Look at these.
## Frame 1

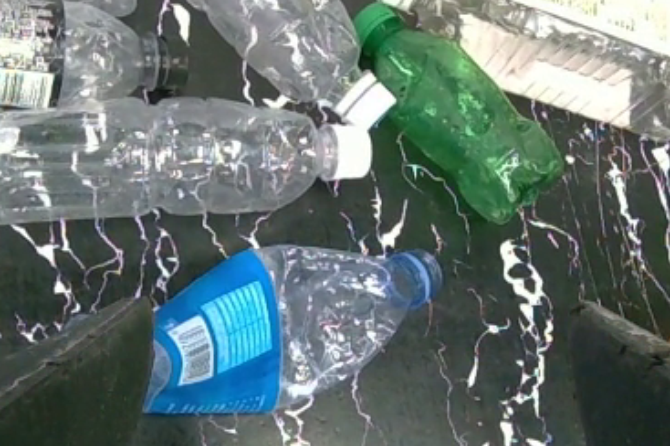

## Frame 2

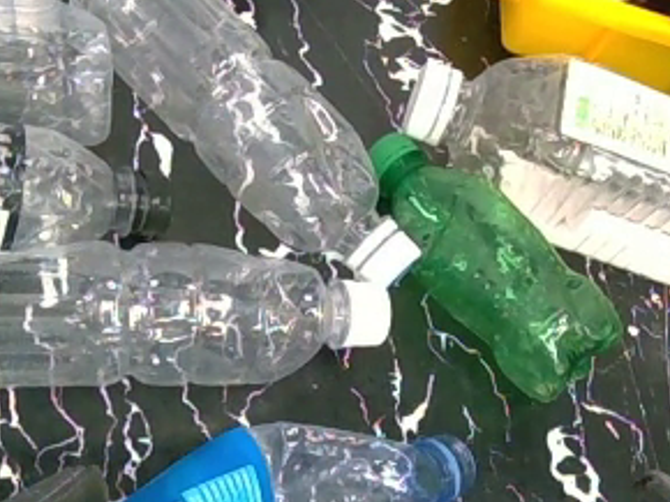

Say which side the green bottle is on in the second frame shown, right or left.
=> right
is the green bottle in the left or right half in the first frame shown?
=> right
